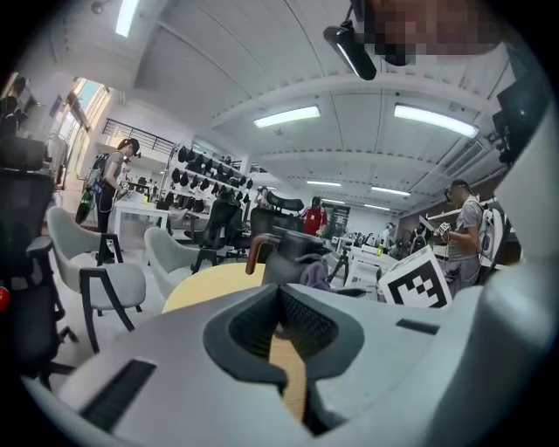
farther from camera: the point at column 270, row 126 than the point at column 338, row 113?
Yes.
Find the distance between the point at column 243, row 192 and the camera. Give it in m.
3.44
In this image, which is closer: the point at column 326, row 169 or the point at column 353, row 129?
point at column 353, row 129
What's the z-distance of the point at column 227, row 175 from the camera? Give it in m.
2.90
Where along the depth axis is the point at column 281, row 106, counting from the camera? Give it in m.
1.94
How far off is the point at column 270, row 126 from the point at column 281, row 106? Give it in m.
0.73
